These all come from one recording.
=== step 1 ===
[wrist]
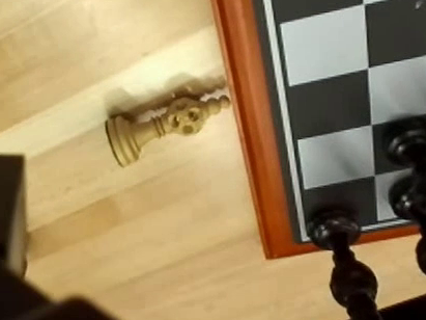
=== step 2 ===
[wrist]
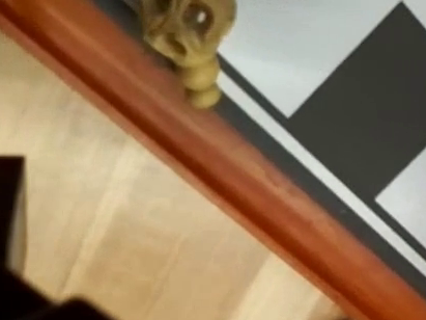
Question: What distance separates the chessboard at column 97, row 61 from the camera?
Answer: around 177 mm

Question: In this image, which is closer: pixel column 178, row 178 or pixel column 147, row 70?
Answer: pixel column 147, row 70

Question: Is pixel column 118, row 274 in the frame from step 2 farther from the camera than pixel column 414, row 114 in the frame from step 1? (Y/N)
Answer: N

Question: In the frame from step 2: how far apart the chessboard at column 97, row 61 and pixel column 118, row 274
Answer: around 74 mm

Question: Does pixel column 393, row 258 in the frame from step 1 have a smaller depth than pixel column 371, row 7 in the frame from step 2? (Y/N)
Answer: N

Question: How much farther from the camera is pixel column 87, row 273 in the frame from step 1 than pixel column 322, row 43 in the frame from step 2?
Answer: 331 mm

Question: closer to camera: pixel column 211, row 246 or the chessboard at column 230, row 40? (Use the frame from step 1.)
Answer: the chessboard at column 230, row 40

